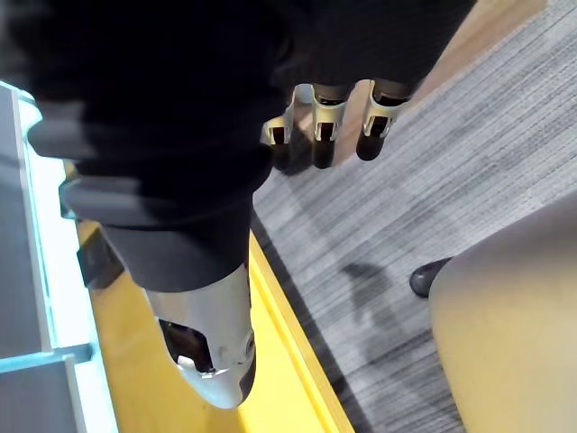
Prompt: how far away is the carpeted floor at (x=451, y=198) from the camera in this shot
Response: About 0.560 m

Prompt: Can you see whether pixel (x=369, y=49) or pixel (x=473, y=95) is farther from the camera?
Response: Pixel (x=473, y=95)

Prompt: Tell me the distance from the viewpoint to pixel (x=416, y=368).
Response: About 0.538 m

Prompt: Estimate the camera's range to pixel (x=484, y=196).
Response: About 0.534 m

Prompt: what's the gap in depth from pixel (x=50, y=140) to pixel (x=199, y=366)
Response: About 0.030 m

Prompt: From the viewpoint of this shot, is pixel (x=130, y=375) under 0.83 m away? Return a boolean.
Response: True

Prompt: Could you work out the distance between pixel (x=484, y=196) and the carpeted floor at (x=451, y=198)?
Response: About 0.056 m

